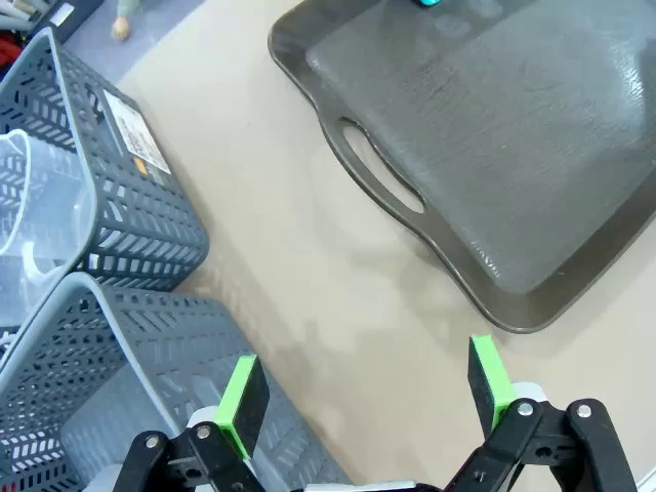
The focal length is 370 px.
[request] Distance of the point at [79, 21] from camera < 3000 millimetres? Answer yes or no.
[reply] Yes
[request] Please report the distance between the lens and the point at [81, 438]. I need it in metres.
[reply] Around 0.293 metres
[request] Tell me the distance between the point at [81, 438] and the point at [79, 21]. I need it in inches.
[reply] Around 104.6 inches
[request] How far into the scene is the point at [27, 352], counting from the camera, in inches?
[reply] Around 6.4 inches
